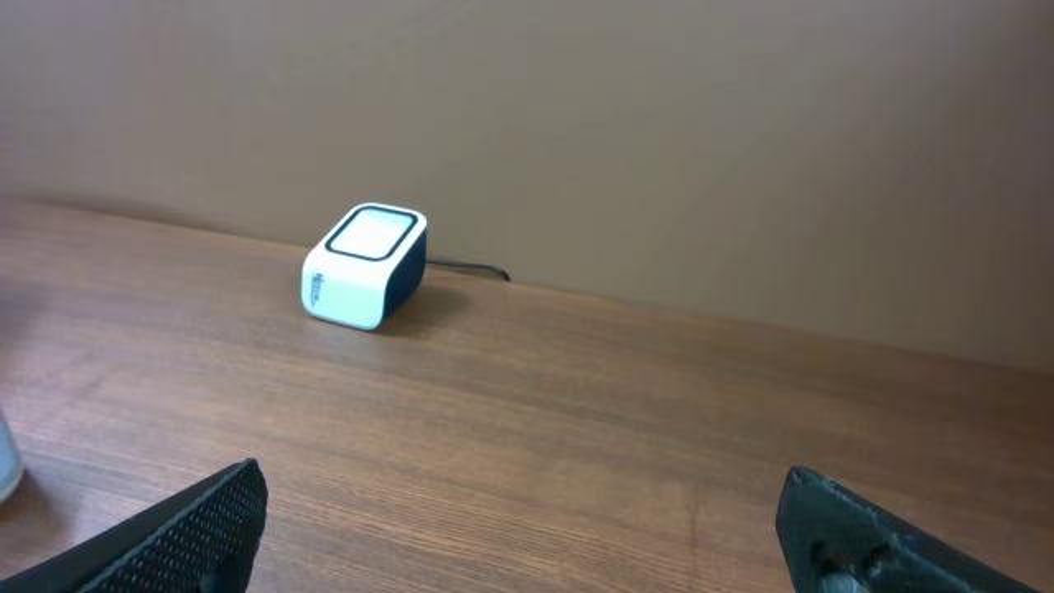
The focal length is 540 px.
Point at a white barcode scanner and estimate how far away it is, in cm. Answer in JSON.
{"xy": [364, 264], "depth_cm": 49.6}
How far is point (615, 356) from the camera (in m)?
0.512
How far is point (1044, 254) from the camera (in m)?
0.531
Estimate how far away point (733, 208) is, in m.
0.569
